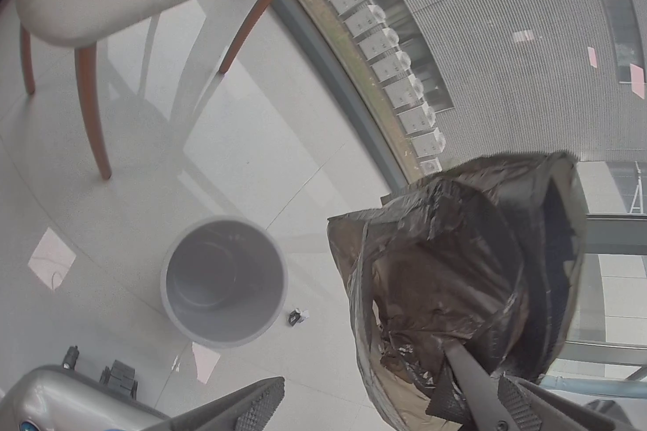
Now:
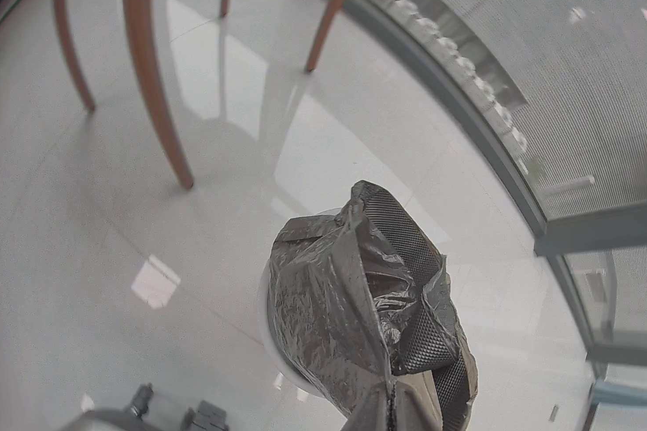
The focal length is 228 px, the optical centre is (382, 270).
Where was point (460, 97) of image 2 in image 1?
[360, 106]
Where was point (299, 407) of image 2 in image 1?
[192, 367]
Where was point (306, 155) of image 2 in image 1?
[206, 153]
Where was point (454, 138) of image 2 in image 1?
[346, 143]
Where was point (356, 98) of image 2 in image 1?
[260, 101]
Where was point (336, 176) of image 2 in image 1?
[229, 173]
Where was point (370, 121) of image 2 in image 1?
[268, 124]
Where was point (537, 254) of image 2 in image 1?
hidden
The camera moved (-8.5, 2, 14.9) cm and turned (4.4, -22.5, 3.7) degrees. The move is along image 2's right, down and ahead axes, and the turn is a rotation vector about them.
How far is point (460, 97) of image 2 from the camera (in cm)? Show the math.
Same point in image 1: (360, 106)
Lens distortion: too large to triangulate
Depth by eye ≈ 66.5 cm
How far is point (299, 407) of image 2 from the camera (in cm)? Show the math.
Same point in image 1: (192, 367)
Lens distortion: too large to triangulate
Depth by eye ≈ 40.3 cm
